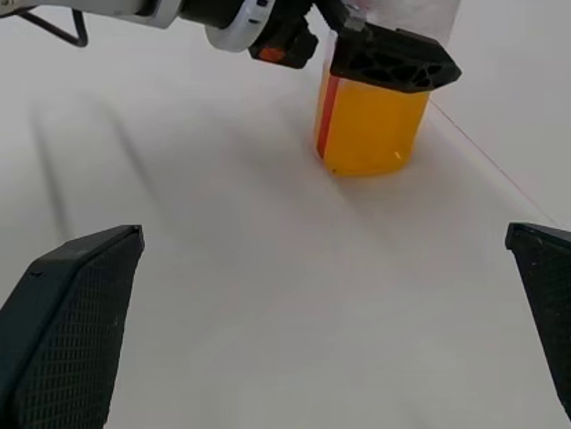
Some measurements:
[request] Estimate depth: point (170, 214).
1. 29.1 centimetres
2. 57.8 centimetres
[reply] 1
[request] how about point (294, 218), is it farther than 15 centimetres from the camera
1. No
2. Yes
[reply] 2
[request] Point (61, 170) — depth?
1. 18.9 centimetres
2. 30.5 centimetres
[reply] 2
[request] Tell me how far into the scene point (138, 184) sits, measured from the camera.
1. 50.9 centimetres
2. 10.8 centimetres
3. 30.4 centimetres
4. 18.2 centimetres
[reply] 3
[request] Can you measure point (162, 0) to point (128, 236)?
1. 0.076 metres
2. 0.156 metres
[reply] 2
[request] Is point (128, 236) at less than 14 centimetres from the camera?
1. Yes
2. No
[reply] 1
